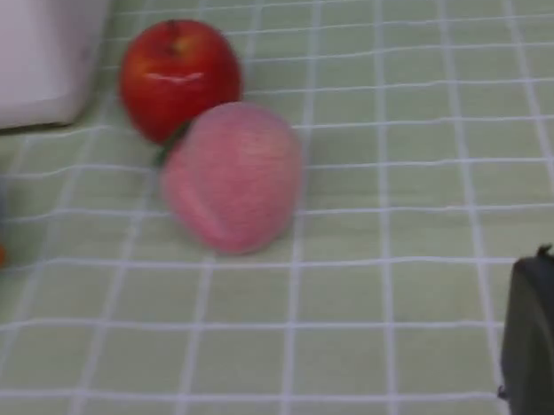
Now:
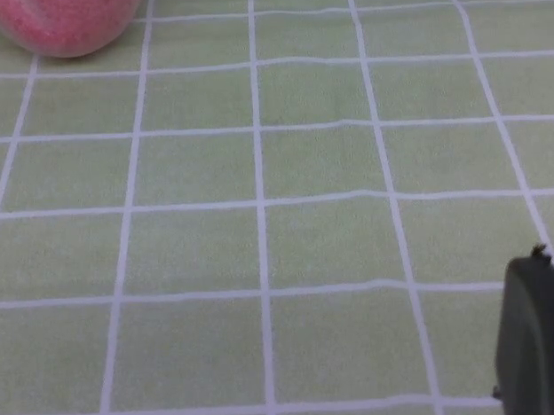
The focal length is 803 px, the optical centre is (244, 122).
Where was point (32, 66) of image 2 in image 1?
[210, 257]
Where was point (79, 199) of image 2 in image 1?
[249, 385]
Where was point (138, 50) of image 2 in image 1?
[291, 242]
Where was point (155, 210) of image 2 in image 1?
[308, 399]
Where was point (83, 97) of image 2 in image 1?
[248, 289]
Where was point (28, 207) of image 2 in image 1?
[210, 390]
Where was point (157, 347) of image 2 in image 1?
out of view
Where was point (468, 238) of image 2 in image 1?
out of view
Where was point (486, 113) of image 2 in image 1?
out of view
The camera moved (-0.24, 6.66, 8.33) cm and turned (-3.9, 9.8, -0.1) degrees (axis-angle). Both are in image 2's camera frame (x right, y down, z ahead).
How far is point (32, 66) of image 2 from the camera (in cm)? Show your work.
Match in image 1: (210, 257)
Lens distortion: small
Corrected for the turn = (210, 257) rotated by (3.9, -9.8, 0.1) degrees = (71, 203)
Disparity in y = 203 − 66 = 137 px
Pixels from centre = 203 − 122 = 81 px
Depth = (focal length × move down − pixels from centre × move ahead) ÷ disparity = (803 × 6.66 − 81 × 8.33) ÷ 137 = (5347.98 − 674.73) ÷ 137 = 4673.25 ÷ 137 = 34.1 cm
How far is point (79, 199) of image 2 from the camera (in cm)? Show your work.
Match in image 1: (249, 385)
Lens distortion: small
Corrected for the turn = (249, 385) rotated by (3.9, -9.8, 0.1) degrees = (111, 329)
Disparity in y = 329 − 199 = 130 px
Pixels from centre = 329 − 122 = 207 px
Depth = (focal length × move down − pixels from centre × move ahead) ÷ disparity = (803 × 6.66 − 207 × 8.33) ÷ 130 = (5347.98 − 1724.31) ÷ 130 = 3623.67 ÷ 130 = 27.9 cm
